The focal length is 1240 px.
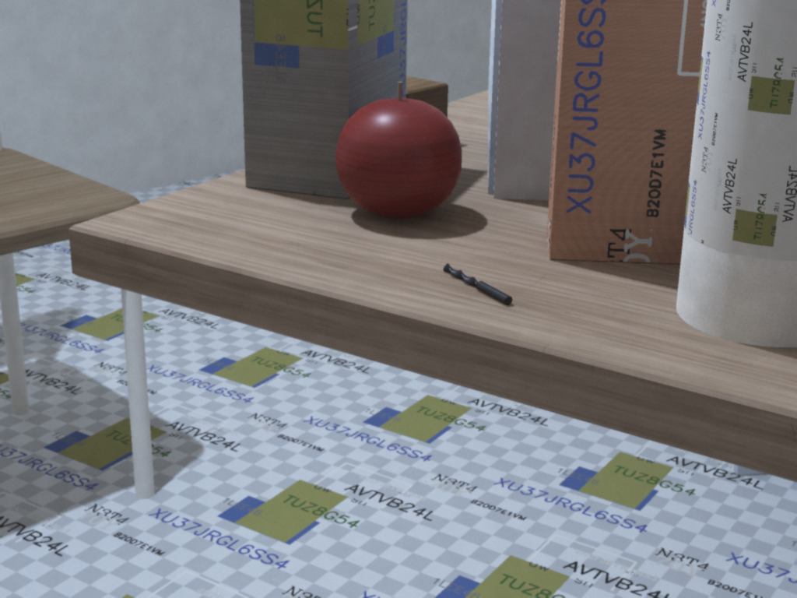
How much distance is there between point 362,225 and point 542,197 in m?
0.12

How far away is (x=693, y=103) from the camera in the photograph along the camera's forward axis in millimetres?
610

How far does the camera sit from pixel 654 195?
2.059ft

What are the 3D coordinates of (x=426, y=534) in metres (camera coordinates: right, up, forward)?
(0.040, -0.338, 1.779)

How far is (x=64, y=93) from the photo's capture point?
3141 mm

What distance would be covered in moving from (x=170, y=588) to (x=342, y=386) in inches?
26.15

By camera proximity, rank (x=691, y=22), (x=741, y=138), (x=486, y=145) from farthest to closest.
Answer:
(x=486, y=145)
(x=691, y=22)
(x=741, y=138)

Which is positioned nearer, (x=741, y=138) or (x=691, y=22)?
(x=741, y=138)

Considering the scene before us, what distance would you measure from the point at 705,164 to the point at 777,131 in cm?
3.8

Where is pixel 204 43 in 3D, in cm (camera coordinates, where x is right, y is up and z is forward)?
(-53.2, 69.8, 339.8)

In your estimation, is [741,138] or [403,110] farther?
[403,110]

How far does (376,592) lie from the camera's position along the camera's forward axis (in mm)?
1645

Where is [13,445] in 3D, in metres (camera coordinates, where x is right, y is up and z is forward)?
(-0.624, -0.238, 2.011)

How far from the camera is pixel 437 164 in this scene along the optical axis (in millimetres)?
675

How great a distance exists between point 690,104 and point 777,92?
0.11 meters

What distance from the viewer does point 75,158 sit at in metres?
3.21

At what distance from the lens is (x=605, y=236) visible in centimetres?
63.7

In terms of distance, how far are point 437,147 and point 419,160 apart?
0.01 meters

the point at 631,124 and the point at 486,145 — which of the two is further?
the point at 486,145

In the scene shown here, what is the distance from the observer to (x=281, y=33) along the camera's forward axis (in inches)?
28.30

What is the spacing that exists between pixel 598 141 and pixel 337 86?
0.568ft

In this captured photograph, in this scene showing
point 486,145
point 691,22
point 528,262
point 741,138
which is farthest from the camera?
point 486,145

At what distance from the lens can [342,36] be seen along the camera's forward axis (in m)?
0.71
